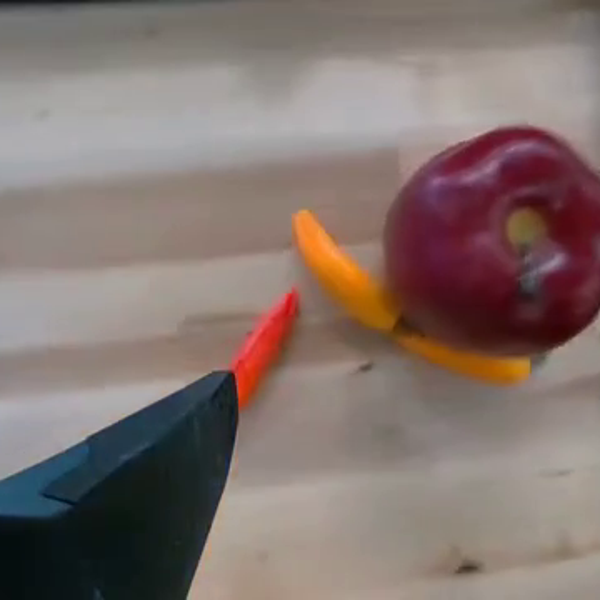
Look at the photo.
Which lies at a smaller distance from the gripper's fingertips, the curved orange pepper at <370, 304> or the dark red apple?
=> The dark red apple
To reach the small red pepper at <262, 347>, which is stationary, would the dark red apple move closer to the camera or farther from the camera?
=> Farther
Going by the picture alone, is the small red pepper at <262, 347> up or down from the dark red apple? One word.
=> Down
